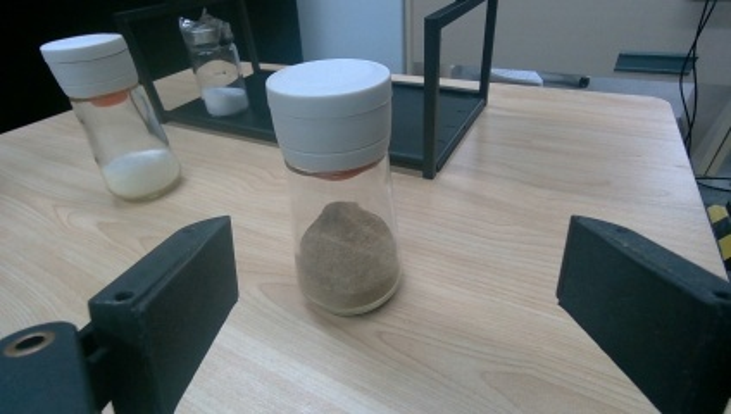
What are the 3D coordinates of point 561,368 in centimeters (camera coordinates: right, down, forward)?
(10.9, 8.8, 20.6)

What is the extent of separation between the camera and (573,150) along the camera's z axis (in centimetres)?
40.1

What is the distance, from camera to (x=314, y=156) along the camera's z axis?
0.17m

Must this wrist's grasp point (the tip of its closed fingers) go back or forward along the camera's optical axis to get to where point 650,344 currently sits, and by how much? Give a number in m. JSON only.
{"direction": "back", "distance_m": 0.040}

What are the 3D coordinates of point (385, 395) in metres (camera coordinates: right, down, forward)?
(0.011, 0.100, 0.199)

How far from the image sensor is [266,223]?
330 mm

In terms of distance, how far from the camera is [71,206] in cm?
36.9

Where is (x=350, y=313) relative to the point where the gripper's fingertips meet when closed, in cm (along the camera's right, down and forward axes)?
(-1.7, 5.6, 11.9)

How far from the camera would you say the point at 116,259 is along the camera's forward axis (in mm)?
300

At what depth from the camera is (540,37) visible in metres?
1.41

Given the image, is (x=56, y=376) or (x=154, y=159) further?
(x=154, y=159)

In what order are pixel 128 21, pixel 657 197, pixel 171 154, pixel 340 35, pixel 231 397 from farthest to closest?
pixel 340 35 > pixel 128 21 > pixel 171 154 > pixel 657 197 > pixel 231 397

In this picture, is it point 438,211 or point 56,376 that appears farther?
point 438,211

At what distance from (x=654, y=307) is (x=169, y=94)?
2.465 feet

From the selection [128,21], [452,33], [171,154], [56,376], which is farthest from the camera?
[452,33]

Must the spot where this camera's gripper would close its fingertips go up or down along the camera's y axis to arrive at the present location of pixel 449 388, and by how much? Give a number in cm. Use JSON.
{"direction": "down", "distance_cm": 8.9}

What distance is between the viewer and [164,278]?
6.7 cm

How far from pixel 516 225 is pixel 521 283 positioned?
0.215ft

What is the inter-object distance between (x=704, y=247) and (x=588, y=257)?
271 millimetres

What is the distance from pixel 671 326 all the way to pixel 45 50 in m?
0.40

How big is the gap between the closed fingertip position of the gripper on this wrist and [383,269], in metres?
0.12

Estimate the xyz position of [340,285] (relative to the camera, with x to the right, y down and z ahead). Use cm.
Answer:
(-1.4, 4.5, 21.9)

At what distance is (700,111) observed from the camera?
1.37 meters

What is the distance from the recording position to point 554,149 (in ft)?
1.33

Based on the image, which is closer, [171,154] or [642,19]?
[171,154]

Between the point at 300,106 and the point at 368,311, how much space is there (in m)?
0.13

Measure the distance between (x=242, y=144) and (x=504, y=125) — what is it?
12.83 inches
